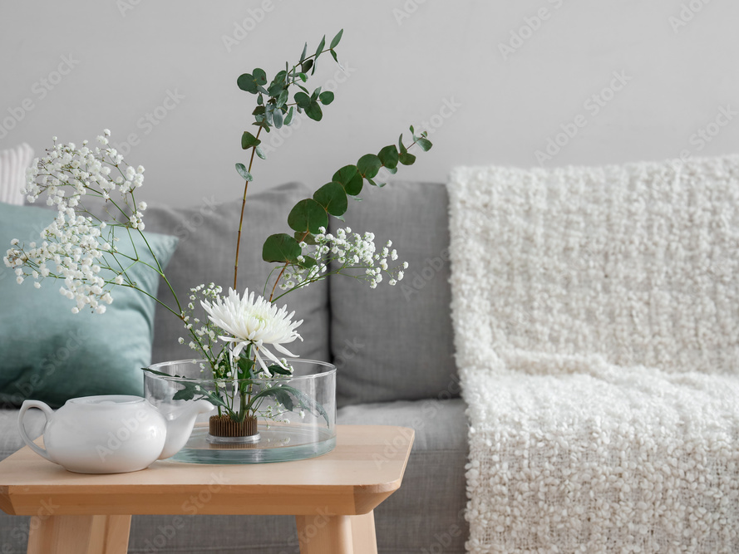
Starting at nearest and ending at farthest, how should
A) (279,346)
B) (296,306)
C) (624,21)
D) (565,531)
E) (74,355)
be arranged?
(279,346) < (565,531) < (74,355) < (296,306) < (624,21)

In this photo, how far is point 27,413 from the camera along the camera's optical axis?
1.18 meters

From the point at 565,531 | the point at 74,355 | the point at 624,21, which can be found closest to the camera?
the point at 565,531

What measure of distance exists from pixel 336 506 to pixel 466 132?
1.31 meters

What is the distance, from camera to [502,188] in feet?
4.84

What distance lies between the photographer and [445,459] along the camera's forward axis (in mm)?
1052

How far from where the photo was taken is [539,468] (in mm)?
1002

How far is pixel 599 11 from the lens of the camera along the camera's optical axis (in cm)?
172

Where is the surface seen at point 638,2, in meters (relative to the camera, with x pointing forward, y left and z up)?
(1.72, -0.70, 0.71)

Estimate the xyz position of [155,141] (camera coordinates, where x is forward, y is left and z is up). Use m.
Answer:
(1.75, 0.57, 0.36)

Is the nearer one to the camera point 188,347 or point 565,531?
point 565,531

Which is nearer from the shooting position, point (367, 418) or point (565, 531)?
point (565, 531)

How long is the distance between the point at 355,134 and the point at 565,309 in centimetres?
72

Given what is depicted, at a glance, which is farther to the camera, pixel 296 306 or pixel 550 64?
pixel 550 64

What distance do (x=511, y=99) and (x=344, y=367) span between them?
2.79ft

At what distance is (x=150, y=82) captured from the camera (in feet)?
5.72

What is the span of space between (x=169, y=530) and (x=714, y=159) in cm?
134

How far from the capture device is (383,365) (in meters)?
1.41

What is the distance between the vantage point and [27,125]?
1.75 m

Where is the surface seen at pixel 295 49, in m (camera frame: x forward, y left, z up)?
(1.75, 0.20, 0.61)

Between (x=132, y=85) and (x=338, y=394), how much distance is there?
1.00 m

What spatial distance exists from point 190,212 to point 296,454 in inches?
36.6

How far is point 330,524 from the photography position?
2.17ft
